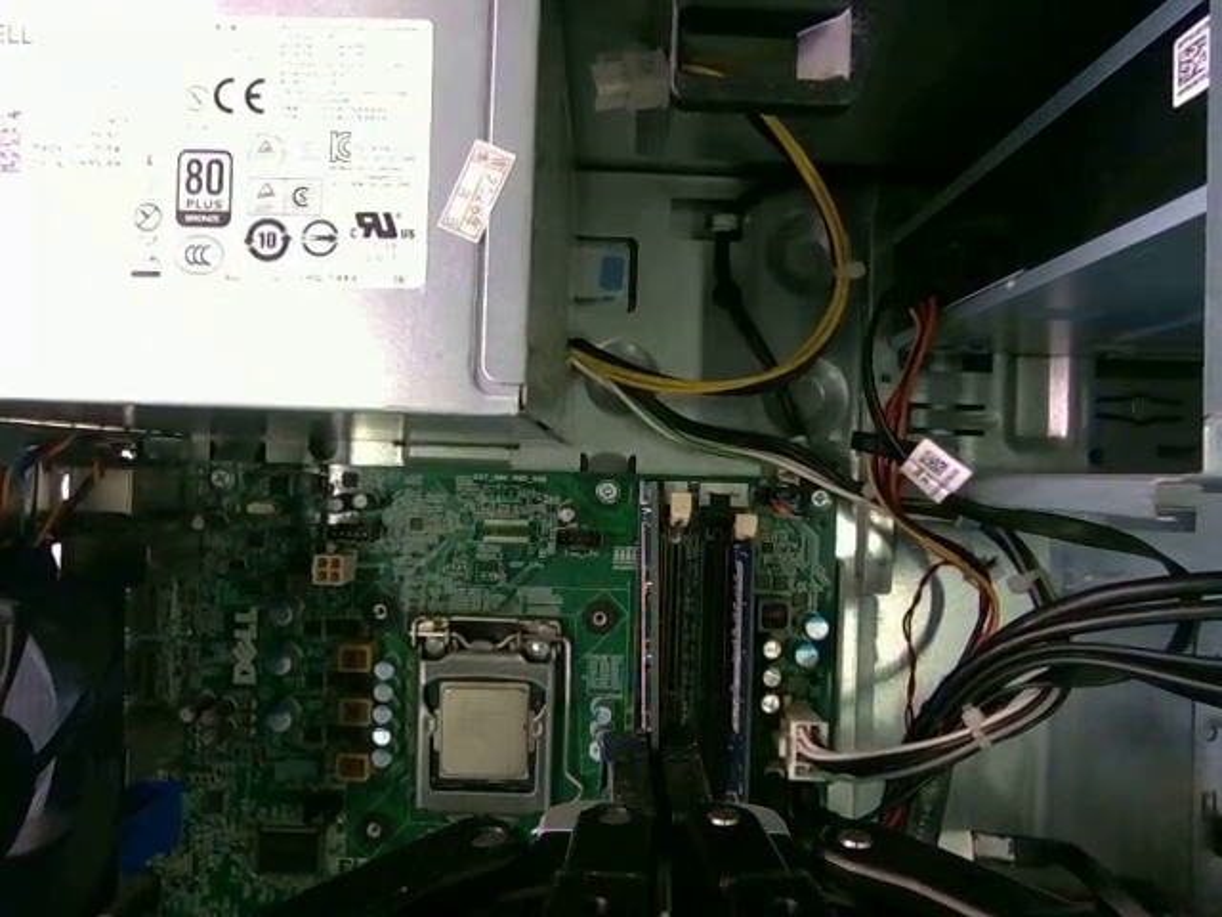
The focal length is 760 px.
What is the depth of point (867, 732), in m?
0.265
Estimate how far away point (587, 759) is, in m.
0.256
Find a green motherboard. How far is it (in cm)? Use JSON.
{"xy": [388, 654], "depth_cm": 25.7}
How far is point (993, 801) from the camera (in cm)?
27.3
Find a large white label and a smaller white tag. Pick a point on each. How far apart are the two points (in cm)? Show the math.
Large white label: at (188, 144), depth ~ 11.7 cm
Smaller white tag: at (930, 467), depth ~ 18.0 cm
Offset in the image plane ~ 15.1 cm
Depth offset = 18.0 - 11.7 = 6.3 cm
Straight-line distance = sqrt(offset in the image plane**2 + depth offset**2) = sqrt(15.1**2 + 6.3**2) = 16.4 cm
